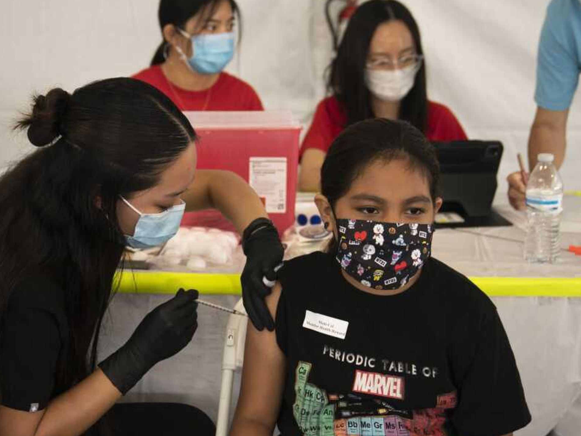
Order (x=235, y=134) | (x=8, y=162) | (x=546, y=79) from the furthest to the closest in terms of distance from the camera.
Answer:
(x=546, y=79)
(x=235, y=134)
(x=8, y=162)

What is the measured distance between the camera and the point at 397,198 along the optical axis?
1601 millimetres

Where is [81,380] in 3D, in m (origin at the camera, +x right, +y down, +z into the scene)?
(-0.34, 0.27, 1.58)

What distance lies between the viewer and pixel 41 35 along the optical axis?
3.74 meters

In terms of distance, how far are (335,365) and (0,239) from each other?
57cm

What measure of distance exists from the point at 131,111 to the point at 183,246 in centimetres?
61

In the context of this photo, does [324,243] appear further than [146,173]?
Yes

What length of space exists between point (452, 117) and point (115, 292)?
1.32 m

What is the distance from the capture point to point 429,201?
1629 millimetres

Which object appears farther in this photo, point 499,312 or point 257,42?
point 257,42

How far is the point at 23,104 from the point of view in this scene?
3.80m

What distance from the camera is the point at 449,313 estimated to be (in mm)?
1580

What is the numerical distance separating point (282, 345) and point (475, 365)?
1.06ft

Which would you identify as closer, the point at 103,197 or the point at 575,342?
the point at 103,197

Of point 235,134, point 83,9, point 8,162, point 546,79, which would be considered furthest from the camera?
point 83,9

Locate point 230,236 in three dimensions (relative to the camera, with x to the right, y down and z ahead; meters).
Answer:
(-0.13, 0.04, 2.13)

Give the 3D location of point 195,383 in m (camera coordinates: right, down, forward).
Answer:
(-0.20, 0.36, 2.06)

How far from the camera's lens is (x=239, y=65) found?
12.2ft

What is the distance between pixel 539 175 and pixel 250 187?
2.20 ft

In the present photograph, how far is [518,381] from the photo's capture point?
1.58m

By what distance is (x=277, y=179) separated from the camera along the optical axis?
2.15 m

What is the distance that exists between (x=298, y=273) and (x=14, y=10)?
247cm

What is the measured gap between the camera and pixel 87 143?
58.1 inches
